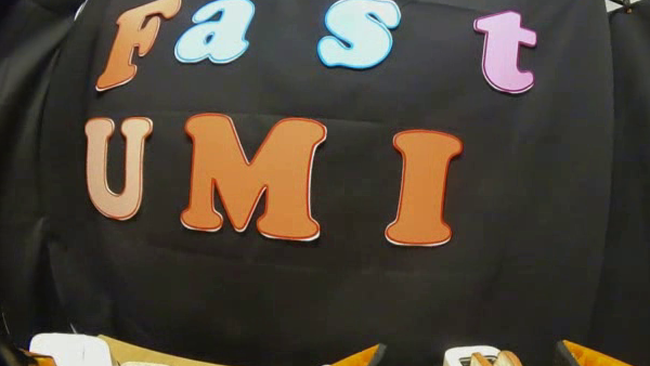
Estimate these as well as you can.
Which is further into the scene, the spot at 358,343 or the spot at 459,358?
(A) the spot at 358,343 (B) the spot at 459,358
(A)

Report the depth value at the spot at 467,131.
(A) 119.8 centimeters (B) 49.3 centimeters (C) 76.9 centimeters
(C)

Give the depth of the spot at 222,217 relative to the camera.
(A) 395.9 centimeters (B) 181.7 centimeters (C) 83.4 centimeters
(C)

